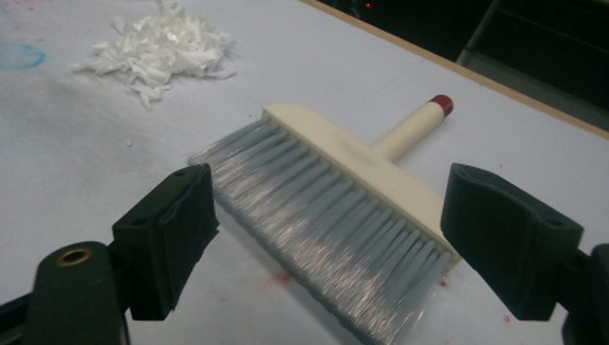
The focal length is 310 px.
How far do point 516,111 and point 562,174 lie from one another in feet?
0.360

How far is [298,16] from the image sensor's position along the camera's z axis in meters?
0.443

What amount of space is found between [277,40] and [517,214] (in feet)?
1.149

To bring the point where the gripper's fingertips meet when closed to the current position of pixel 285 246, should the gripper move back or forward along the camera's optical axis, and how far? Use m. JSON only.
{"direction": "forward", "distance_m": 0.050}

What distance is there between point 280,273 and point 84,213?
10.7cm

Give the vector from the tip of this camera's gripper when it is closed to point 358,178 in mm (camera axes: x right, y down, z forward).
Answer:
(25, -2, 82)

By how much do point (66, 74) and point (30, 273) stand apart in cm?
17.3

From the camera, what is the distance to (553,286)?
6.6 cm

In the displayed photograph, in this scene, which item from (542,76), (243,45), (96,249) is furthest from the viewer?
(542,76)

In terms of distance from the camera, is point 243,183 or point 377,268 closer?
point 377,268

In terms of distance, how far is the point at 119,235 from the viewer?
6.4cm

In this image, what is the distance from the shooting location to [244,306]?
0.146 meters

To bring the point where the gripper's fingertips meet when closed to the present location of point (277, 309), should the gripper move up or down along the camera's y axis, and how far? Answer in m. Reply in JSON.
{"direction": "down", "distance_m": 0.059}

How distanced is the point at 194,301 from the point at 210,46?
0.250m

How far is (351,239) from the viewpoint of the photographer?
0.559ft

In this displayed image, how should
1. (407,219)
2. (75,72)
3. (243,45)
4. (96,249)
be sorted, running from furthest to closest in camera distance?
1. (243,45)
2. (75,72)
3. (407,219)
4. (96,249)

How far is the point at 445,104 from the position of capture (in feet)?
0.986

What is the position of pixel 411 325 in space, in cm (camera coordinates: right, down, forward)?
(5.2, 7.4, 15.0)

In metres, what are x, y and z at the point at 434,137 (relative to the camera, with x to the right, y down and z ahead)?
(0.120, -0.032, 0.287)

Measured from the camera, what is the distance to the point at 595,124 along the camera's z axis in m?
1.359

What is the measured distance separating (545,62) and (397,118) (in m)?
1.487

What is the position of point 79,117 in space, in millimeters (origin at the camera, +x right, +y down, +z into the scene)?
(-152, -37, 210)

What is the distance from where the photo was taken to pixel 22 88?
22.0 cm

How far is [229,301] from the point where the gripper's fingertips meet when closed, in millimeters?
77

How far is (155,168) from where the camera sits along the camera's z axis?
192mm

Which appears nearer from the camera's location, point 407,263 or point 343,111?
point 407,263

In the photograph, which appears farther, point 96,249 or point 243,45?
point 243,45
